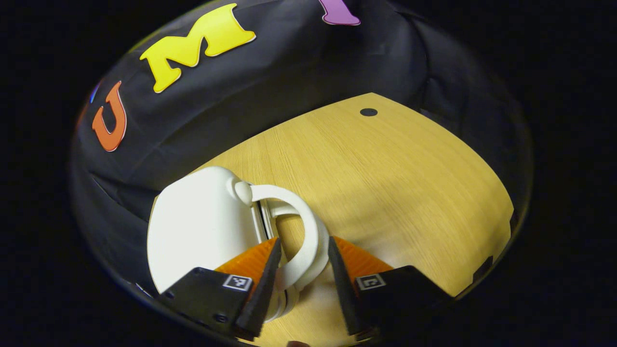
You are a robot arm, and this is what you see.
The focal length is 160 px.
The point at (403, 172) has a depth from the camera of 10 in.
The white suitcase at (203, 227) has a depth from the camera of 5 in.
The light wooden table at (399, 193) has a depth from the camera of 10 in.
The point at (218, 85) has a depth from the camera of 12 in.
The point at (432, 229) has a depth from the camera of 7 in.
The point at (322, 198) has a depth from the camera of 11 in.
